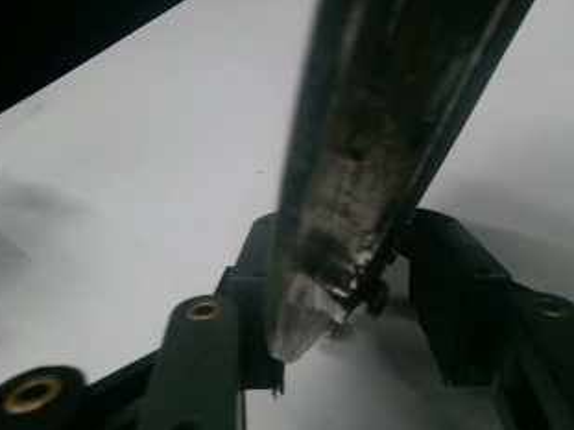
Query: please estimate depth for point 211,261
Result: 0.184 meters.
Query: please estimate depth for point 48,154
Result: 0.310 meters.
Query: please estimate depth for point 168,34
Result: 0.430 meters.
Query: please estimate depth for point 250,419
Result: 0.129 meters.
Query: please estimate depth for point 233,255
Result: 0.182 meters.
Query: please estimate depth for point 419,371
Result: 0.122 meters.
